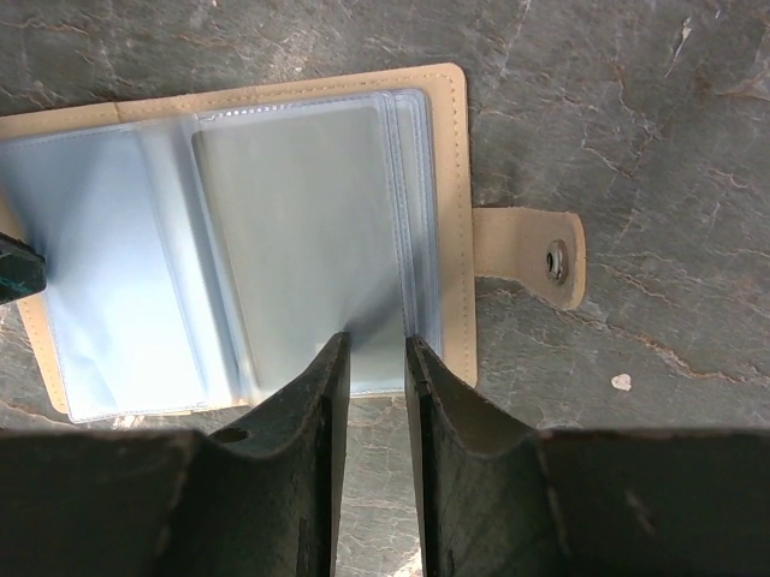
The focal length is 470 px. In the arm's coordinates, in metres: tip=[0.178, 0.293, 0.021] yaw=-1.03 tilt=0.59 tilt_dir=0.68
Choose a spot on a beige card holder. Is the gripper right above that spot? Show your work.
Beige card holder: pixel (511, 239)
Spot straight below the gripper: (377, 339)
Gap right in the image ≈ 0.041 m
Gap up in the image ≈ 0.034 m
Image right, in the arm's axes = (cos(yaw), sin(yaw)) = (cos(-1.03), sin(-1.03)) = (0.515, -0.857)
Image up, in the arm's axes = (-sin(yaw), cos(yaw)) = (0.857, 0.515)
Move = gap right * image right + gap up * image up = 0.041 * (0.515, -0.857) + 0.034 * (0.857, 0.515) = (0.050, -0.018) m
Goal = tip + move = (0.178, 0.293) + (0.050, -0.018) = (0.228, 0.275) m
Distance to move = sqrt(0.050^2 + (-0.018)^2) = 0.053 m
Lined up (within 0.02 m)? 0.053 >= 0.02, so no
